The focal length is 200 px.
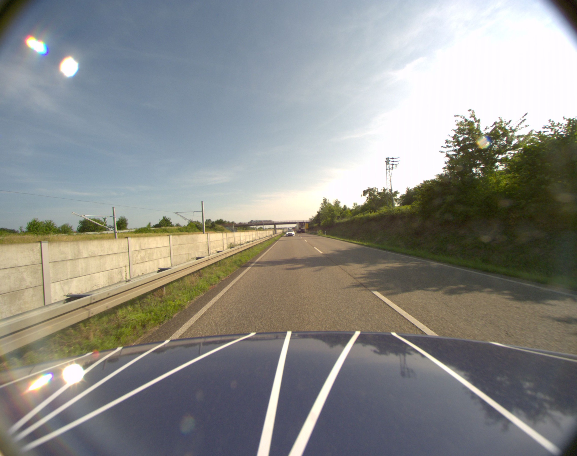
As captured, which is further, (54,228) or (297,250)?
(54,228)

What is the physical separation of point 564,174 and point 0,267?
2246 centimetres

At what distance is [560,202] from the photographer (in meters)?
7.59

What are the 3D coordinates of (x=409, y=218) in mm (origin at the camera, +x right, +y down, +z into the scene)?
(12112, -1206, 20476)

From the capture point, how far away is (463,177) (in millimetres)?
12845

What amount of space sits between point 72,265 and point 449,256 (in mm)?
20232

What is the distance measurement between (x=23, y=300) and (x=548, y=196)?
22.4 metres

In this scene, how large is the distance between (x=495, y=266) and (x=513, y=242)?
161 cm

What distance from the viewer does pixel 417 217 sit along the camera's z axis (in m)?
17.0

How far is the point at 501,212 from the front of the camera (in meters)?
10.1

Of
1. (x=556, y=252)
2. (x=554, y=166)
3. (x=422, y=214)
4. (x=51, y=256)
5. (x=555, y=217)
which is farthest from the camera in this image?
(x=422, y=214)

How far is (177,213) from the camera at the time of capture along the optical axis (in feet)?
90.9

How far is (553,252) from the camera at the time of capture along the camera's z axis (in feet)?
23.8

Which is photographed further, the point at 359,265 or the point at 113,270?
the point at 113,270

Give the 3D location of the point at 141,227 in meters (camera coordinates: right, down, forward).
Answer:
(-45.74, -0.92, 62.63)

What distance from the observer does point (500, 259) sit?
850 cm

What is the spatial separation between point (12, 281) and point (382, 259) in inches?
644

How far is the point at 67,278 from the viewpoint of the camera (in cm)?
1051

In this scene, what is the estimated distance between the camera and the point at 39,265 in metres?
9.40

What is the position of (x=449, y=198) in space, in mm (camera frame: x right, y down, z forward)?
(10340, -2086, 13097)

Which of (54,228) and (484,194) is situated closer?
(484,194)

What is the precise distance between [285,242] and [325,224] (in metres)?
39.3

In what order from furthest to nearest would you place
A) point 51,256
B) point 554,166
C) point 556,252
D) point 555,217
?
1. point 51,256
2. point 555,217
3. point 554,166
4. point 556,252
